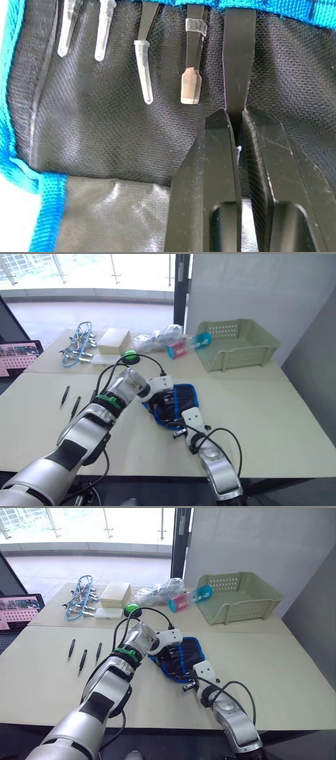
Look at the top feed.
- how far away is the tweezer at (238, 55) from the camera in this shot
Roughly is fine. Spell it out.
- ten centimetres
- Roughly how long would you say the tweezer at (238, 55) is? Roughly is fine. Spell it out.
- five centimetres
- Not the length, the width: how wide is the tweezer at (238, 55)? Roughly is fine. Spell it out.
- one centimetre
